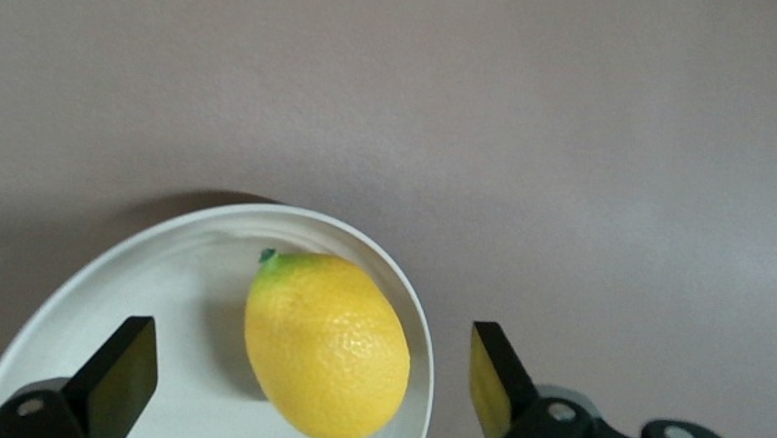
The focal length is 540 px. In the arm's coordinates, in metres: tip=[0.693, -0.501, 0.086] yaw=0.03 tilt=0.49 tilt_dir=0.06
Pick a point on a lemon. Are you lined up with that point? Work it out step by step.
Lemon: pixel (326, 346)
Where the gripper would land: (270, 305)
Offset right in the image ≈ 0.015 m
Offset up in the image ≈ -0.012 m
Image right, in the arm's axes = (cos(yaw), sin(yaw)) = (cos(0.03), sin(0.03)) = (1.000, 0.030)
Image up, in the arm's axes = (-sin(yaw), cos(yaw)) = (-0.030, 1.000)
Move = offset right × image right + offset up × image up = 0.015 × (1.000, 0.030) + (-0.012) × (-0.030, 1.000) = (0.015, -0.012) m
Target = tip + move = (0.693, -0.501) + (0.015, -0.012) = (0.708, -0.513) m
Length of the move = √(0.015² + (-0.012)²) = 0.019 m
Lined up (within 0.02 m)? 0.019 < 0.02, so yes
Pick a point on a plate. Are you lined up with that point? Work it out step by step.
Plate: pixel (185, 272)
Where the gripper would land: (270, 305)
Offset right in the image ≈ -0.023 m
Offset up in the image ≈ 0.006 m
Image right, in the arm's axes = (cos(yaw), sin(yaw)) = (cos(0.03), sin(0.03)) = (1.000, 0.030)
Image up, in the arm's axes = (-sin(yaw), cos(yaw)) = (-0.030, 1.000)
Move = offset right × image right + offset up × image up = -0.023 × (1.000, 0.030) + 0.006 × (-0.030, 1.000) = (-0.023, 0.005) m
Target = tip + move = (0.693, -0.501) + (-0.023, 0.005) = (0.670, -0.496) m
Length of the move = √((-0.023)² + 0.005²) = 0.024 m
Lined up (within 0.02 m)? 0.024 ≥ 0.02, so no
